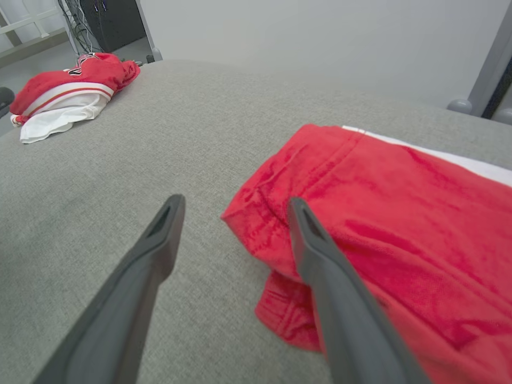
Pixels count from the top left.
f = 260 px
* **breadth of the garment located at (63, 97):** 7.8cm.
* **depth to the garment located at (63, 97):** 34.6cm.
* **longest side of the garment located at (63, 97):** 21.9cm.
